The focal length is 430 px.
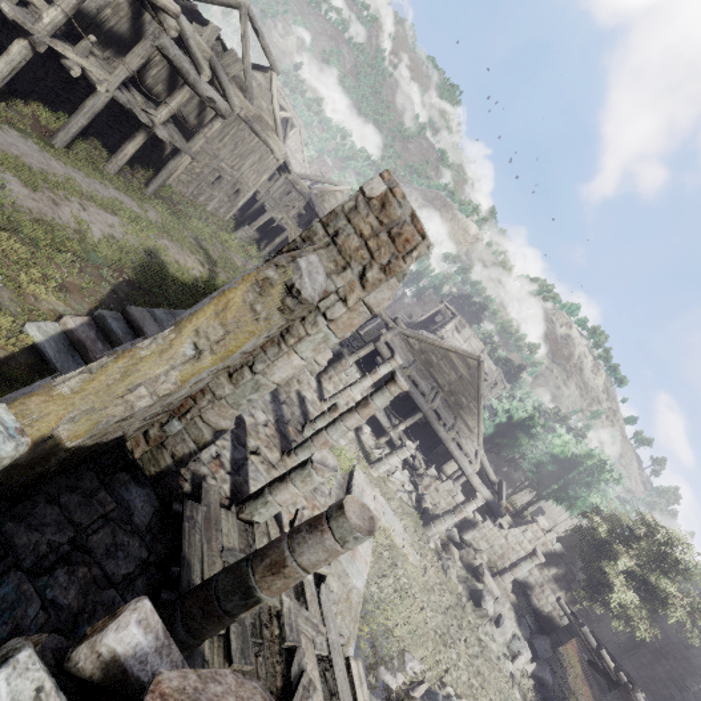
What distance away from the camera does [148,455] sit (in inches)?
279

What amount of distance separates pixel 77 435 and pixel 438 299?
75.7 m

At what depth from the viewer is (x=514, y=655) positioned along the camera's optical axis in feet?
51.4

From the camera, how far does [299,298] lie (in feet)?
17.9

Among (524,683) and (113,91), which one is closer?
(113,91)

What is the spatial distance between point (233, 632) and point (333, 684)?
2.32 metres

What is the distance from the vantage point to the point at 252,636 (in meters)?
6.38

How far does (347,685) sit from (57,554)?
5.29m

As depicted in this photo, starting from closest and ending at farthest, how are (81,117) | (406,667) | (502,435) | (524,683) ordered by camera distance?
(406,667)
(81,117)
(524,683)
(502,435)

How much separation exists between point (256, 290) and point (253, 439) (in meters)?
6.56

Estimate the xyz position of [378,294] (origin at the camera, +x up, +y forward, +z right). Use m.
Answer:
(0.86, 6.54, 0.43)

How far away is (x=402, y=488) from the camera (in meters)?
19.7

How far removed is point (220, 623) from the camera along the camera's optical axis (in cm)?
469

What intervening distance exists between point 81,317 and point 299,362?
5.46 m

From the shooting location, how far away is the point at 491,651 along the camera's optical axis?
1524 cm

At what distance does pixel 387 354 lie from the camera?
2328cm

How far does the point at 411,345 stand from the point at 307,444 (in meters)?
15.1

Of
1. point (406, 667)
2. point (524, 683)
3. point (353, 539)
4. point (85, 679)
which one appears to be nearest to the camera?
point (85, 679)

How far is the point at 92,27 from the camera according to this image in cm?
1345

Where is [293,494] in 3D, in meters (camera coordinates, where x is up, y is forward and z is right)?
(-2.74, 8.13, -1.09)

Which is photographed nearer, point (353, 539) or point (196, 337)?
point (353, 539)

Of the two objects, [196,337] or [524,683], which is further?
[524,683]

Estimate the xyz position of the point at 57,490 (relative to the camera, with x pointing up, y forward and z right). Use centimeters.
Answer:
(-182, 549, -381)
